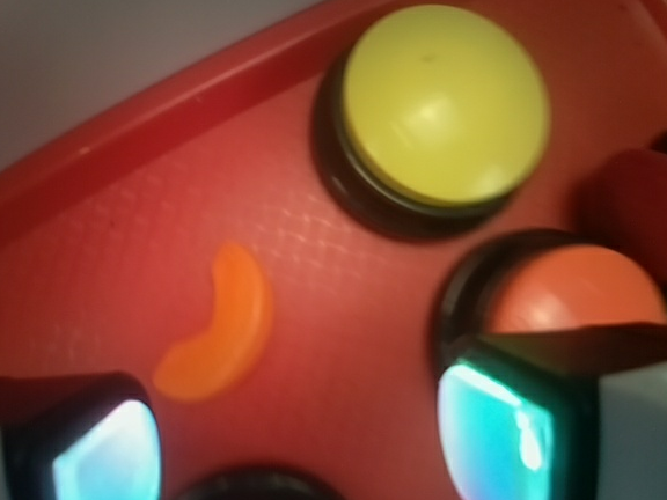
[request] what is distance of the crescent seen at (222, 330) to the camera
[centimeters]
Don't guess: give "skip" if it isn't shown.
[reply] 13.2 centimeters
[request] Give a pixel on an orange button, and its distance along the optical axis in centimeters. Don't guess: give "skip" if it isn't shown.
[reply] (572, 291), 12.4 centimeters
